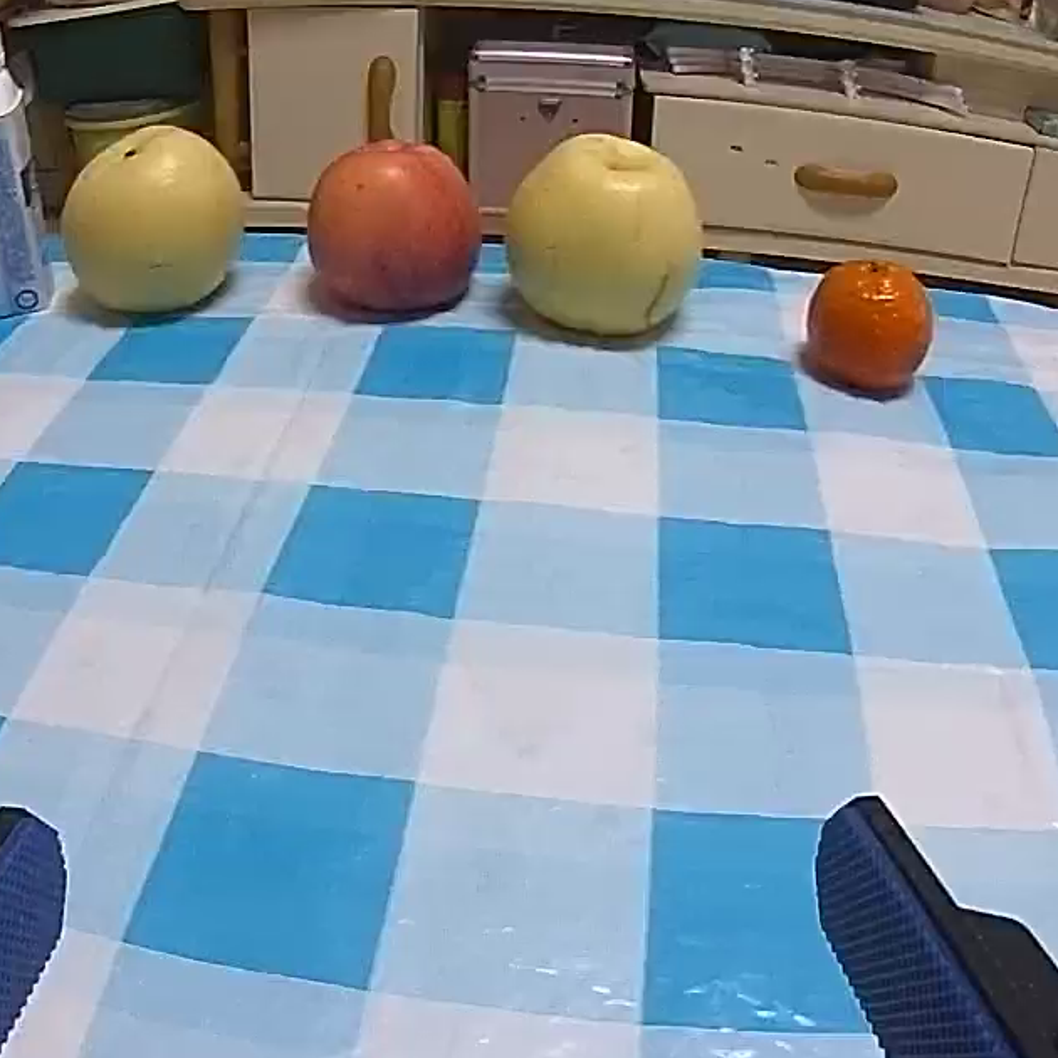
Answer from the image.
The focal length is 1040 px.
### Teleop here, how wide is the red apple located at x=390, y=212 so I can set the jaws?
7.0 cm

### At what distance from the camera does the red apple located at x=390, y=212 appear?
39.6 cm

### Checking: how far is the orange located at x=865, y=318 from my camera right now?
36.6 cm

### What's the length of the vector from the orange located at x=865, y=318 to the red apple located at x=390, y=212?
18.9 cm

